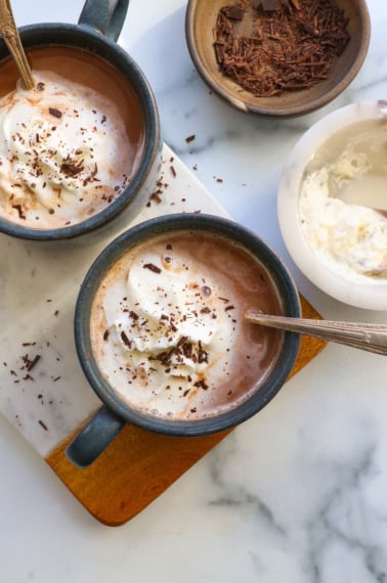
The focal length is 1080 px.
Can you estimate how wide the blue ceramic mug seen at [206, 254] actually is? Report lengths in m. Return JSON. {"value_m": 0.099}
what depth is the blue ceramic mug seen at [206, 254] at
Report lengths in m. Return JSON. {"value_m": 0.503}
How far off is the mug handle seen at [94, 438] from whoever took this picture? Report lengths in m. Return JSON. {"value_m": 0.458}
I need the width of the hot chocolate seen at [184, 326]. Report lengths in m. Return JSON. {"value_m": 0.087}
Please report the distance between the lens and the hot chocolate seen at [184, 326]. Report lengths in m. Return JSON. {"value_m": 0.487}
